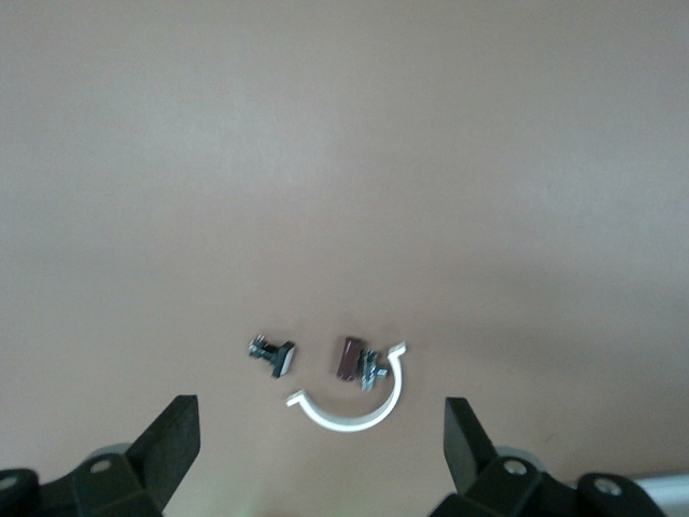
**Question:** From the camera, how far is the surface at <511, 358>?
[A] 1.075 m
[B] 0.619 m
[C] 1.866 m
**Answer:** B

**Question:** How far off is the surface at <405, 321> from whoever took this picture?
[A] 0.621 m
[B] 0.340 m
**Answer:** A

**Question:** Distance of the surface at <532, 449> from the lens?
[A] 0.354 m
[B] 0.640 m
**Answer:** B

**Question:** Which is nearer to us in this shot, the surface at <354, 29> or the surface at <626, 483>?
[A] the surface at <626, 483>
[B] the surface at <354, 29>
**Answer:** A

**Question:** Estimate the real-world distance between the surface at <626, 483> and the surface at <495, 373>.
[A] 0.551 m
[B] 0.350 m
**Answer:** A

